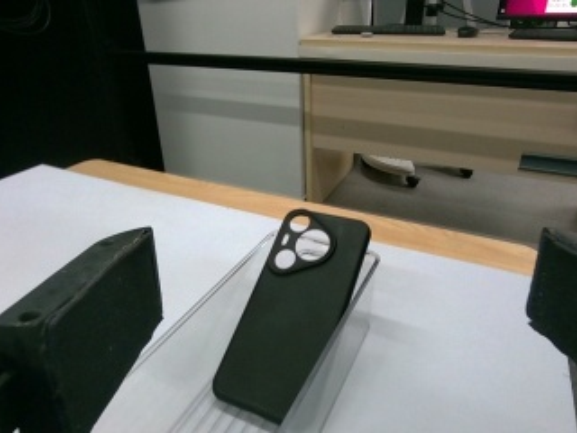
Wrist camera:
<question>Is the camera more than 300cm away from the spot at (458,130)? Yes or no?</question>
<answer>no</answer>
